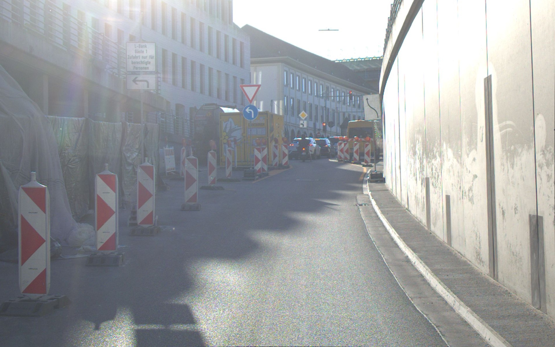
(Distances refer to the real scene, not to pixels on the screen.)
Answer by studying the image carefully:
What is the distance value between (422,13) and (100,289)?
31.2 feet

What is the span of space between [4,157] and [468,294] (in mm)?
7151

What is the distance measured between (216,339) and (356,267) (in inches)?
203

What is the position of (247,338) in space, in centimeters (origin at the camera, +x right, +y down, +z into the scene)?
(-23, 138, 820)

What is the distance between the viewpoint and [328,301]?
33.2 ft

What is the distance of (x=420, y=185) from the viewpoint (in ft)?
63.3

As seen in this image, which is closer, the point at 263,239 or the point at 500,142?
the point at 500,142

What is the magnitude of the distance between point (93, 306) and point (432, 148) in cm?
853

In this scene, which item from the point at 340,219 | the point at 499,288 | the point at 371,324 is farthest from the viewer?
the point at 340,219

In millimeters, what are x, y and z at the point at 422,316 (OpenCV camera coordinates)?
(1370, 1359, 9230)

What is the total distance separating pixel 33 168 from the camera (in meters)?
15.3

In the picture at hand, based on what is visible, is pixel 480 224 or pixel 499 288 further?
pixel 480 224

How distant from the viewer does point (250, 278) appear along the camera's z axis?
1175cm

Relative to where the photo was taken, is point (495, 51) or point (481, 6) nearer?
point (495, 51)

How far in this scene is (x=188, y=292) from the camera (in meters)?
10.6

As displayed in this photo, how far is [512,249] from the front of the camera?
9975 millimetres

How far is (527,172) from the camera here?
9.16 metres

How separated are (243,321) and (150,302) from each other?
136 cm

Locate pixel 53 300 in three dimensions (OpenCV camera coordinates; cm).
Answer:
(-210, 122, 935)

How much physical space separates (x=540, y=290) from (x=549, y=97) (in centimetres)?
174

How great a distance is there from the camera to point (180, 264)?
1296 cm

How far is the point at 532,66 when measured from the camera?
29.2 feet

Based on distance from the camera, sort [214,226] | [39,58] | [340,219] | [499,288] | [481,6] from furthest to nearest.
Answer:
[39,58] > [340,219] > [214,226] > [481,6] > [499,288]
